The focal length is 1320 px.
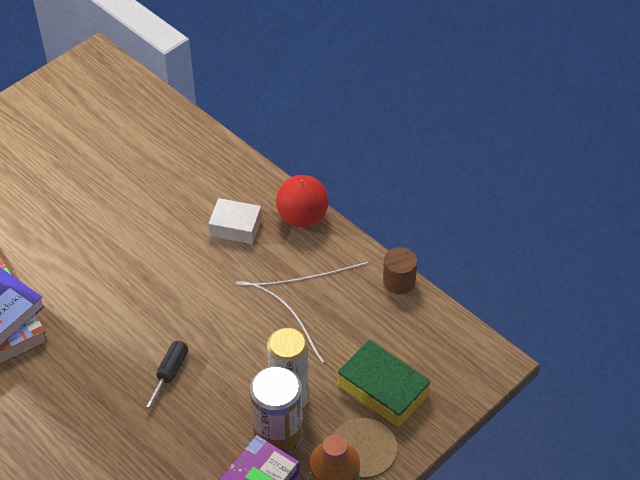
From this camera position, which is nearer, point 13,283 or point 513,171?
point 13,283

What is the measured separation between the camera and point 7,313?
184.3 cm

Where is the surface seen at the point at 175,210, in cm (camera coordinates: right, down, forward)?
(-22.2, -4.5, 202.8)

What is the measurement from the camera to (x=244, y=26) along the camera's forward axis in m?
3.702

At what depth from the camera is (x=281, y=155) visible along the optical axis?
339.0 centimetres

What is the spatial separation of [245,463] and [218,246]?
0.442 metres

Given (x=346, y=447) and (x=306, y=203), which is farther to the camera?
(x=306, y=203)

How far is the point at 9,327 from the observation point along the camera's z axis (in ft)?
6.024

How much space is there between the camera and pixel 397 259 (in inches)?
74.85

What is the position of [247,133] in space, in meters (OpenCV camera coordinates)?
(-0.189, -0.278, 3.440)

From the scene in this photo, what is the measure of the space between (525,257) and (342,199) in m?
0.476

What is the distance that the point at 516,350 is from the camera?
1.862 metres

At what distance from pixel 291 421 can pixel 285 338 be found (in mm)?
107

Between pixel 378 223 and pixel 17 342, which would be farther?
pixel 378 223

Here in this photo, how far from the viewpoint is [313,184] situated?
77.42 inches

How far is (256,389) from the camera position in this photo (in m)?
1.678

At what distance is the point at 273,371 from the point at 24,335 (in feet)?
1.270
